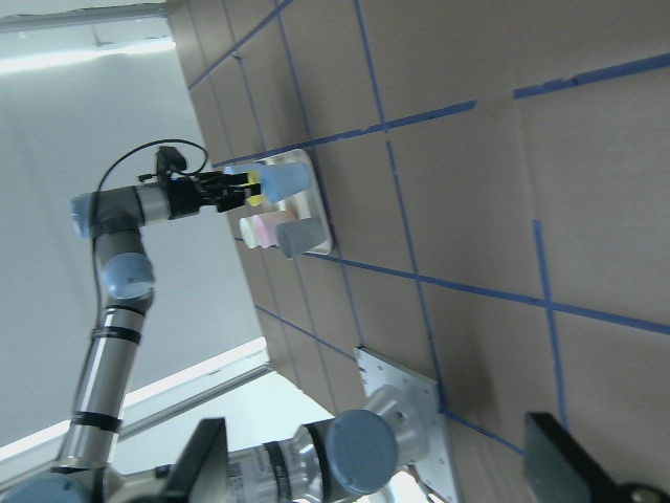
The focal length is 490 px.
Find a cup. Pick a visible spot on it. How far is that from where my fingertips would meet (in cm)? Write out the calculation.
Where the fingertips would meet: pixel (372, 427), depth ≈ 16.0 cm
Cup: pixel (298, 236), depth ≈ 95.9 cm
Forward = object depth − fingertip depth = 95.9 − 16.0 = 79.9 cm
Right of the fingertips ≈ -8.7 cm
Down from the fingertips ≈ -8.8 cm
Straight-line distance = √(forward² + right² + down²) = √(79.9² + (-8.7)² + (-8.8)²) = 80.9 cm
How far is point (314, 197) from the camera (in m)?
0.98
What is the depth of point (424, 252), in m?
0.73
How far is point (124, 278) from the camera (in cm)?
76.1
